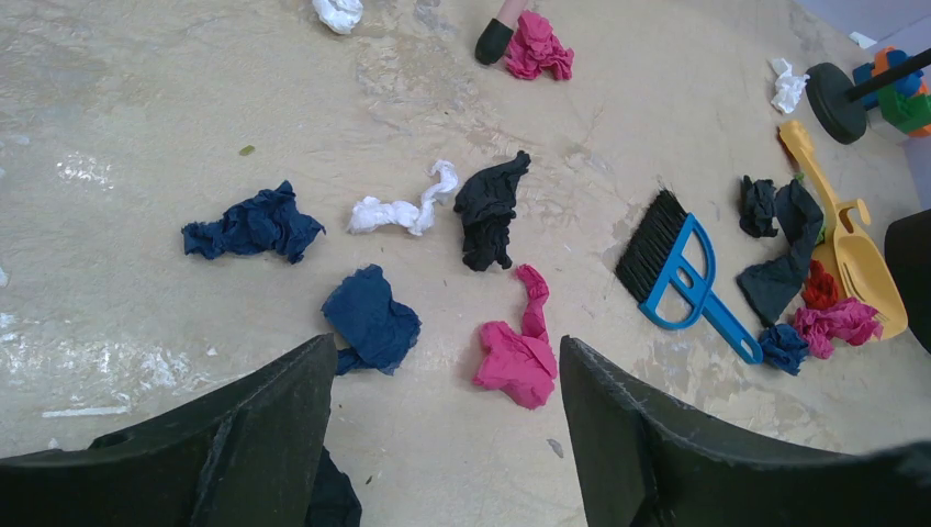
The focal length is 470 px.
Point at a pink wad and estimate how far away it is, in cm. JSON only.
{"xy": [518, 372], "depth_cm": 25.9}
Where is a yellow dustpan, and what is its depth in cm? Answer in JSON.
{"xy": [848, 255], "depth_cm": 46.6}
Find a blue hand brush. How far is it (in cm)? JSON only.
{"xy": [651, 264], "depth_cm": 35.0}
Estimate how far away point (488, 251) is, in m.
0.269
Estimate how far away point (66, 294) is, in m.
0.189
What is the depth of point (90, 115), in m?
0.210
